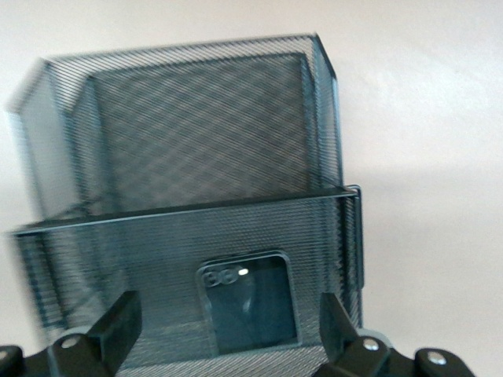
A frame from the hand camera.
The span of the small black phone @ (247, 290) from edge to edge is 7.6 cm.
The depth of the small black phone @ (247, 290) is 24.6 cm.
